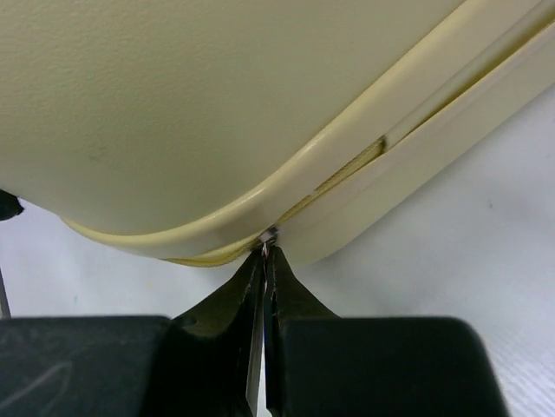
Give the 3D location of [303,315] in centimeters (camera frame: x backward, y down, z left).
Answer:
(-7.7, 2.2, -0.6)

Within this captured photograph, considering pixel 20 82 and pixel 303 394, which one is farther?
pixel 20 82

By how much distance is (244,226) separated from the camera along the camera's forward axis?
0.110 meters

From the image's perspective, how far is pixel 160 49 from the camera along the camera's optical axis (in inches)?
2.68

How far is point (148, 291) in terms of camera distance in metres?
0.276

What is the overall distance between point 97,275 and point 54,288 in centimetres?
5.4

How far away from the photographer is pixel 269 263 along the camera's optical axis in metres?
0.123

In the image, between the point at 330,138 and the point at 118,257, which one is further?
the point at 118,257

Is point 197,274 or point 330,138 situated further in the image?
point 197,274

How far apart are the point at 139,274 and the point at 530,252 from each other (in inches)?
10.89

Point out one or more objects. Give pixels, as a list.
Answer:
- luggage (190,96)

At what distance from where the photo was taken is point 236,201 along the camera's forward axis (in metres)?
0.105

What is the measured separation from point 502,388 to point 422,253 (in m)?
0.076

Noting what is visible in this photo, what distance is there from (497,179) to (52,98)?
22.2 centimetres

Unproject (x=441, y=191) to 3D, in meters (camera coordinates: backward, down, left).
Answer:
(-0.213, -0.015, -0.104)

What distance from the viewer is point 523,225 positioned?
0.185 metres

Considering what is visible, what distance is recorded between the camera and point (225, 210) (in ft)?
0.345

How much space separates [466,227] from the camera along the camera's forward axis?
0.198m
